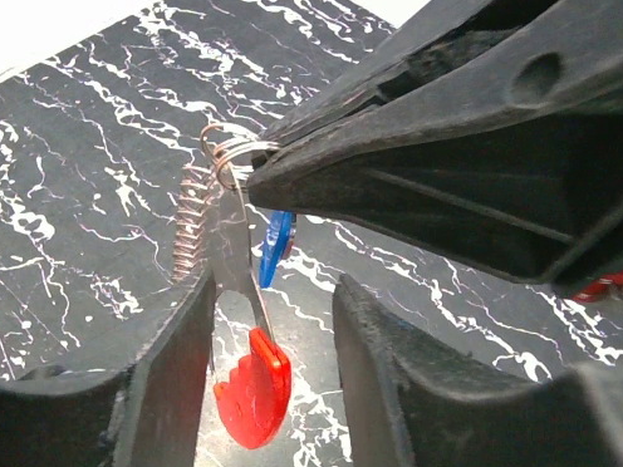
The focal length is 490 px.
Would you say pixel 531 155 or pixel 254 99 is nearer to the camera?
pixel 531 155

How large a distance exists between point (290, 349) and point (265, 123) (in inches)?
10.22

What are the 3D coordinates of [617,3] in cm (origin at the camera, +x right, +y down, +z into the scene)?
(4.2, -3.2, 6.9)

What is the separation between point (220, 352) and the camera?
1.322 ft

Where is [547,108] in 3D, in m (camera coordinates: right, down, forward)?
(0.036, -0.019, 0.077)

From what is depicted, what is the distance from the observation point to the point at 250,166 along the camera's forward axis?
5.10 inches

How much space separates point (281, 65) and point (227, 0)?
0.476 feet

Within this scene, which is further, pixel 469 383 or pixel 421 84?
pixel 421 84

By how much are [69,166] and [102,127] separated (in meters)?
0.059

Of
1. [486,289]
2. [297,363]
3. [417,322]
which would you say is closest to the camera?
[297,363]

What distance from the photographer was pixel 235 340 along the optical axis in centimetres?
41.0

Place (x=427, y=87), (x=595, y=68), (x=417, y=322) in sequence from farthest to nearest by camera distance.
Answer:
1. (x=417, y=322)
2. (x=427, y=87)
3. (x=595, y=68)

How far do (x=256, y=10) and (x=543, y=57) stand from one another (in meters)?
0.652

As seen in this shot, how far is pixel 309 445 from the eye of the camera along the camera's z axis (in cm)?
37.9

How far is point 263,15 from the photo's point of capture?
0.655m

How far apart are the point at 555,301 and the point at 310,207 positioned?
43.8 centimetres

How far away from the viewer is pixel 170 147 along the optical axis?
507 mm

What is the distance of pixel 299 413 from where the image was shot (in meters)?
0.390

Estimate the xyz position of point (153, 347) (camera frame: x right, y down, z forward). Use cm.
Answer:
(-2.8, 2.0, 8.6)

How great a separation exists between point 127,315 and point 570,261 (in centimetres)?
36.5

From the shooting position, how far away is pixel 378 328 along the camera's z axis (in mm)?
100

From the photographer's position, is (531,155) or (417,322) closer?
(531,155)

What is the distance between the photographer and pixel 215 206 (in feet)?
0.466
